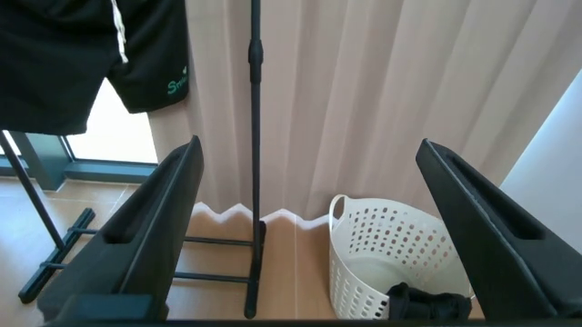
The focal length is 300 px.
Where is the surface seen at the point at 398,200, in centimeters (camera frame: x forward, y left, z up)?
(127.4, -47.0, -15.7)

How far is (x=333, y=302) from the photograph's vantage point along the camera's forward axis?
982mm

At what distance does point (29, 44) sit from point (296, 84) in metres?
0.690

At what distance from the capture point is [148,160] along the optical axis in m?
1.496

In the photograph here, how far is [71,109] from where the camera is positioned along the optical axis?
2.195ft

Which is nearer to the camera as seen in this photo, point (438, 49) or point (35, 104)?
point (35, 104)

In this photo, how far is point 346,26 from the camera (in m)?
0.847

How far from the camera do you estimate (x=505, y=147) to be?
1.100m

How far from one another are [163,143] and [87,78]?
44.1cm

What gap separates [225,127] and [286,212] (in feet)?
1.634

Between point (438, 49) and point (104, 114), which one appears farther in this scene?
point (104, 114)

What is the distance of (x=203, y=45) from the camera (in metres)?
0.890

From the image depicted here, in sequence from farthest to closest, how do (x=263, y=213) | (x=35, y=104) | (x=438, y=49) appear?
(x=263, y=213)
(x=438, y=49)
(x=35, y=104)

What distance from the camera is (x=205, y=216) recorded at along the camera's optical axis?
132.7 cm

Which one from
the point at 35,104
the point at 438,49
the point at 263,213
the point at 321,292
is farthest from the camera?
the point at 263,213

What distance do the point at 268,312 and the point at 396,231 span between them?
0.534 metres

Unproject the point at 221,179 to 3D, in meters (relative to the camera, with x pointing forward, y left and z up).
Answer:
(1.213, 0.279, -0.064)

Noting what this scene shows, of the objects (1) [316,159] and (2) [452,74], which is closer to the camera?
(2) [452,74]

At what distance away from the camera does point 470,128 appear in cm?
105.8

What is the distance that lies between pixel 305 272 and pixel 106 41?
0.967 meters

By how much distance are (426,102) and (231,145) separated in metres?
0.724

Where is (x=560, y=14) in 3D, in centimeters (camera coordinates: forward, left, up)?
(83.8, -77.6, 43.0)

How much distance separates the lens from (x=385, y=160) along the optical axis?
1.141 m
